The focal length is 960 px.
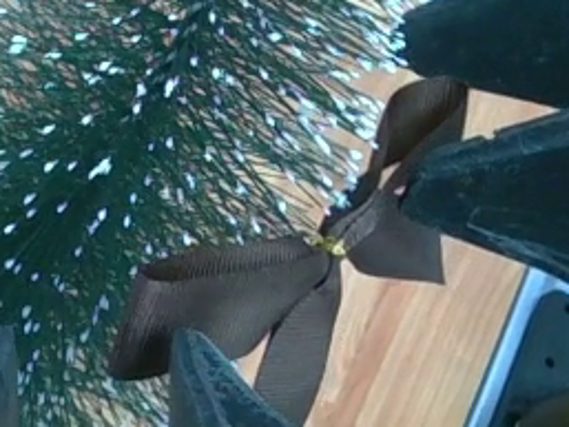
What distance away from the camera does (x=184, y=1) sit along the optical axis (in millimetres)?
161

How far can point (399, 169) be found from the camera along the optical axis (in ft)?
0.619

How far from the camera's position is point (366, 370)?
1.784 ft

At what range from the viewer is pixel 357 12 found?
0.543 feet

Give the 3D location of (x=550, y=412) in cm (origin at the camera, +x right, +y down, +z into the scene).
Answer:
(13.4, 10.4, 52.9)

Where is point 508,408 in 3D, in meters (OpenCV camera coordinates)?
(0.120, 0.109, 0.562)

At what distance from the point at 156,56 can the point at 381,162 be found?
5.0 cm

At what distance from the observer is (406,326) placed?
566 millimetres

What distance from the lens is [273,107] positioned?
17.2 cm

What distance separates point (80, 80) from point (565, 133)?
8.2 cm

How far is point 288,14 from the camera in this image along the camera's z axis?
0.164m

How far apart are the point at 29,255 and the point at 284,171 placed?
0.160 feet

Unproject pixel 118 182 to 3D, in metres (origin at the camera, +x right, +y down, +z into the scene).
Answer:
(-0.030, -0.006, 0.170)

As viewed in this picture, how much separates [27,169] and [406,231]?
75 millimetres

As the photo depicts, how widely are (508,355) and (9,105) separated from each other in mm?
467

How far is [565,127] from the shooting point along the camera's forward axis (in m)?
0.172

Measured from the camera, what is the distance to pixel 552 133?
6.76 inches
